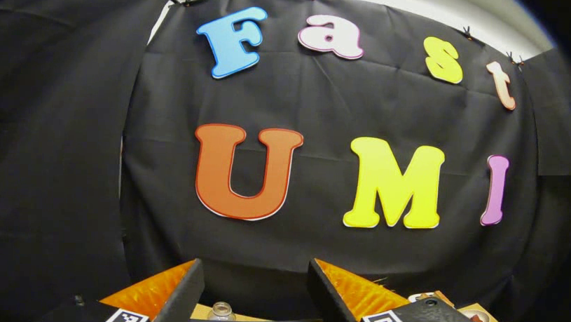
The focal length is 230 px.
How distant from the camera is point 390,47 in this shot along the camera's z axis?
634mm

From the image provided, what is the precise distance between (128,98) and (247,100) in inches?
16.26

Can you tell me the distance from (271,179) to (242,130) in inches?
6.77

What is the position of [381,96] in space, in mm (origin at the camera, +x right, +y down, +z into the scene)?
(302, -228, 626)

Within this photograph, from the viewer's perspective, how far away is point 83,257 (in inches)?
16.31

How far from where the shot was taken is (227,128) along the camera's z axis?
610 millimetres

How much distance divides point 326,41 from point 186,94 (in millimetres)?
498

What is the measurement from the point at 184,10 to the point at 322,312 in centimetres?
109.2

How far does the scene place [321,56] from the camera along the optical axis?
0.635 m

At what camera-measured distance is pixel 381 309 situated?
0.081 m

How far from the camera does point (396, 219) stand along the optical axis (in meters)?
0.578

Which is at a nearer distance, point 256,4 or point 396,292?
point 396,292

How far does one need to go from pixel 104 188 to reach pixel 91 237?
19.2 centimetres

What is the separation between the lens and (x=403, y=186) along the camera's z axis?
1.937ft

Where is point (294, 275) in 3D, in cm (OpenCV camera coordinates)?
(3.4, 36.8, 56.2)

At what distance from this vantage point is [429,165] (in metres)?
0.594

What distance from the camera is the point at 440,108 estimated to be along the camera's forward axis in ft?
2.041

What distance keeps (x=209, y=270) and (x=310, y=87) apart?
68.4 centimetres

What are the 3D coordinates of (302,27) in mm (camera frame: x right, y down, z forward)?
(72, -521, 644)
